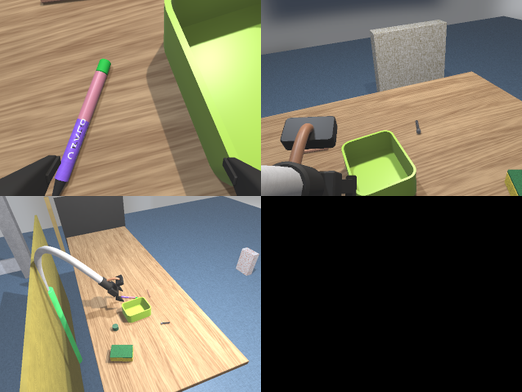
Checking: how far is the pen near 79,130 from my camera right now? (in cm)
About 18.5 cm from the camera.
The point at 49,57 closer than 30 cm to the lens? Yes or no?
Yes
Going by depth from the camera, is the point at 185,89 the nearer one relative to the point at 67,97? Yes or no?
Yes
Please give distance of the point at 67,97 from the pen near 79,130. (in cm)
My estimate is 3.9 cm.
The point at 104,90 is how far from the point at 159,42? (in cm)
Around 7.1 cm.
